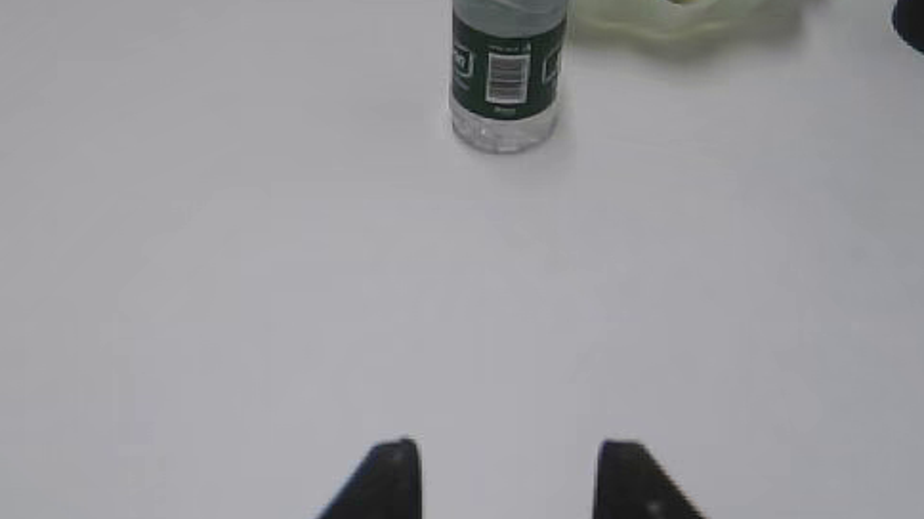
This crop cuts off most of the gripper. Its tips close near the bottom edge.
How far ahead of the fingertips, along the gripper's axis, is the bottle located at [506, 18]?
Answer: 35.7 centimetres
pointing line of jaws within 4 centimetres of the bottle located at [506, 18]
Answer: yes
